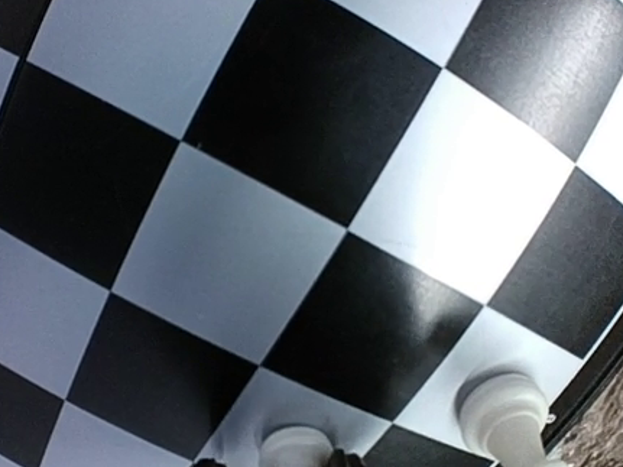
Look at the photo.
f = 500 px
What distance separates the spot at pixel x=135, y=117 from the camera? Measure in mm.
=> 76 millimeters or so.
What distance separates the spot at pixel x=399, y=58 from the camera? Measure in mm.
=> 76 millimeters or so.
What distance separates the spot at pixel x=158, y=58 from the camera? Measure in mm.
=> 73 millimeters or so.
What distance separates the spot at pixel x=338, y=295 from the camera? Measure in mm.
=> 89 millimeters or so.
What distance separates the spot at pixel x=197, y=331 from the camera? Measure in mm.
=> 90 millimeters or so.
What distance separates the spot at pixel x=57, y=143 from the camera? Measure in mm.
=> 77 millimeters or so.
